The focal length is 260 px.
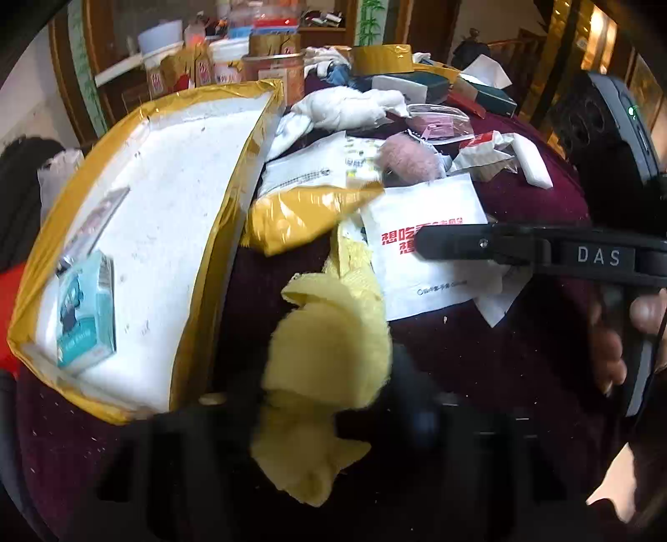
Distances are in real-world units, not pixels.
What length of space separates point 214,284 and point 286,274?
47mm

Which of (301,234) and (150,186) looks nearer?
(301,234)

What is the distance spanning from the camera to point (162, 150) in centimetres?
20.0

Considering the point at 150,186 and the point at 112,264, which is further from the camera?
the point at 150,186

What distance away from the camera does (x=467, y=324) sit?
13.7 cm

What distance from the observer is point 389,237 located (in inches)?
5.64

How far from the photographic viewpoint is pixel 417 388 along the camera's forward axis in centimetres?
7.8

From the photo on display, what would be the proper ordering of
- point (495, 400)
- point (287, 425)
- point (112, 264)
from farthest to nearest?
1. point (112, 264)
2. point (495, 400)
3. point (287, 425)

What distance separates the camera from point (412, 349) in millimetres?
128

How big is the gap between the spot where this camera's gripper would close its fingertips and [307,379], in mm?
48

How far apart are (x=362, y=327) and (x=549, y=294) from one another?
17.7cm

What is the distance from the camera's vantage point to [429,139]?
218 millimetres

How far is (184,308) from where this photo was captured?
124 millimetres

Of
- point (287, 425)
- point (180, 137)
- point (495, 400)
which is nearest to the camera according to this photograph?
point (287, 425)

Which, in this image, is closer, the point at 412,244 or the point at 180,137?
the point at 412,244

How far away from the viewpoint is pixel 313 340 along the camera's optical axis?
8.9 centimetres

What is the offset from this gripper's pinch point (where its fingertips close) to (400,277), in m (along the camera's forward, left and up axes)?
(0.010, -0.039, 0.037)

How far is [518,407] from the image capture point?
0.11 m

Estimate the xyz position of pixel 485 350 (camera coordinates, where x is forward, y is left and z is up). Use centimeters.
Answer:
(12.9, -9.1, -4.1)

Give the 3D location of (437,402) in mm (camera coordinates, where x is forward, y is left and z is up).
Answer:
(70, -34, -38)

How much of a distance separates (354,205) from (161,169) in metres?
0.19

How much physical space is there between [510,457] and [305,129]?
0.802 feet

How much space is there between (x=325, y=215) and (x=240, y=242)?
0.05m

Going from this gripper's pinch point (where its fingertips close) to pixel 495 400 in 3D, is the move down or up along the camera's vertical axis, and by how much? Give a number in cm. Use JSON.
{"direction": "down", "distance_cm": 3.2}

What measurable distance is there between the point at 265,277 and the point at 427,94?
0.33 meters

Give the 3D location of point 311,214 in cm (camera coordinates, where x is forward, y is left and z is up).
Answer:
(13.7, 1.1, 3.7)

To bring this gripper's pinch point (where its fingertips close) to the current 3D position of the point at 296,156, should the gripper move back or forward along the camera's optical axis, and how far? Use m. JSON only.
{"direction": "forward", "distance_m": 0.054}
